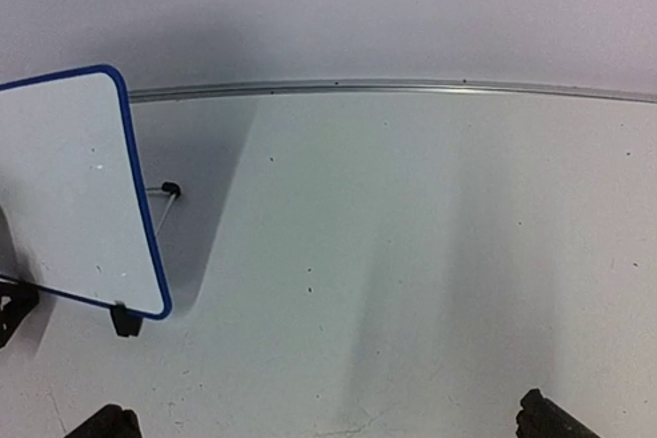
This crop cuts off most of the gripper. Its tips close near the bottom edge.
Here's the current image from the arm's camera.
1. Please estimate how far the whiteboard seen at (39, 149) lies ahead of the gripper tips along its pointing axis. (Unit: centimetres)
24.8 centimetres
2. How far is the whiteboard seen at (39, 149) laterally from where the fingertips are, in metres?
0.233 metres left
